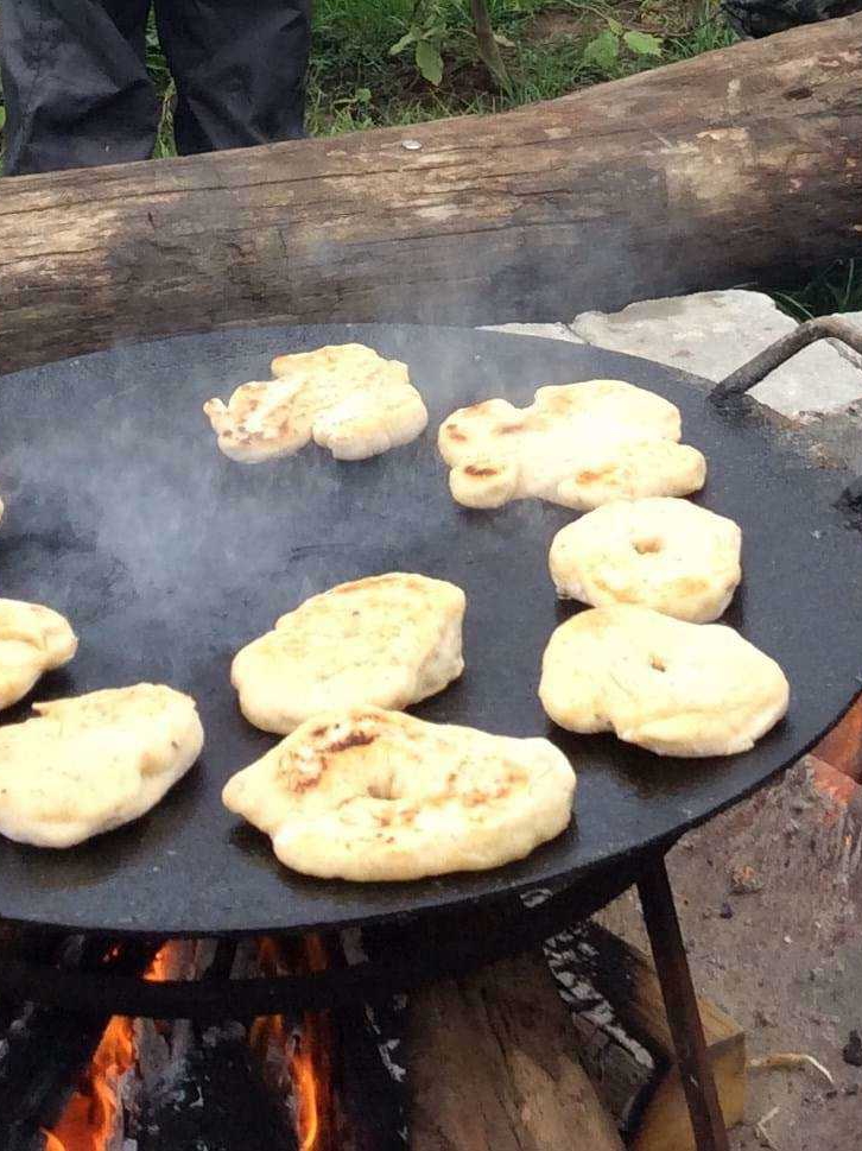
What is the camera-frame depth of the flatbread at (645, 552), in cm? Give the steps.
Edges: (551, 540), (743, 570)
Physical span across the line of sight ≈ 21.6 cm
Span in the image = √((743 − 551)² + (570 − 540)²) = 194 px
Focal length ≈ 1850 px
Depth = focal length × physical span / span in the image = 1850 × 21.6 / 194 = 206.0 cm
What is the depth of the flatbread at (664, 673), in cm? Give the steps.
Edges: (541, 659), (787, 709)
Physical span across the line of sight ≈ 24.8 cm
Span in the image = √((787 − 541)² + (709 − 659)²) = 251 px
Depth = focal length × physical span / span in the image = 1850 × 24.8 / 251 = 182.8 cm
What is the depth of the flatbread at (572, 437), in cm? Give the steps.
Edges: (449, 488), (700, 450)
Physical span across the line of sight ≈ 31.6 cm
Span in the image = √((700 − 449)² + (488 − 450)²) = 254 px
Depth = focal length × physical span / span in the image = 1850 × 31.6 / 254 = 230.2 cm
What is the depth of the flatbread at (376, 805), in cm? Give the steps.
Edges: (221, 794), (574, 794)
Physical span across the line of sight ≈ 32.9 cm
Span in the image = 574 − 221 = 353 px
Depth = focal length × physical span / span in the image = 1850 × 32.9 / 353 = 172.4 cm
